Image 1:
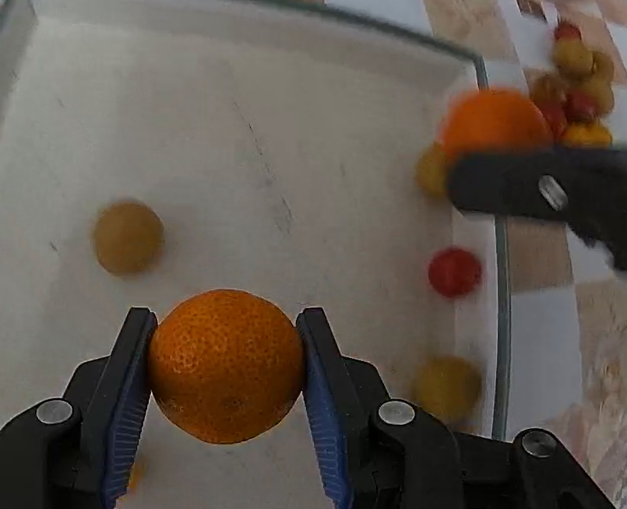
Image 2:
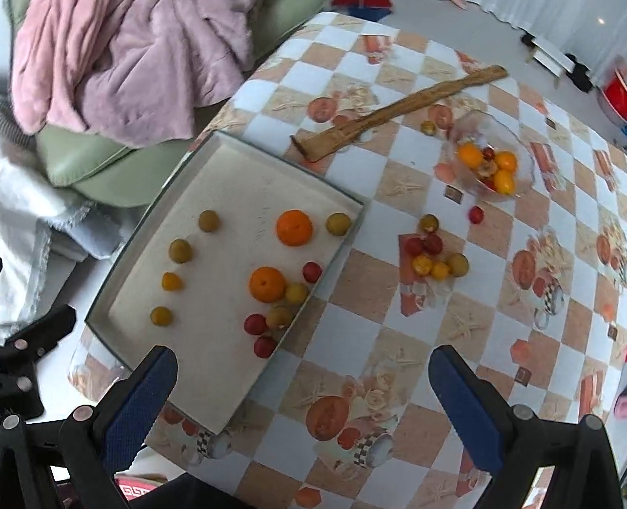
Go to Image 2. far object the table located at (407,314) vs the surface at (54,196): the surface at (54,196)
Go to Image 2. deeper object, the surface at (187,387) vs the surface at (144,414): the surface at (187,387)
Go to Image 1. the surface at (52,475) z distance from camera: 61 millimeters
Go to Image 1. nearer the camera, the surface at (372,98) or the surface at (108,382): the surface at (108,382)
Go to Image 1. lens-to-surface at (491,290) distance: 188 millimeters
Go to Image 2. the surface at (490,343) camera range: 296 millimeters
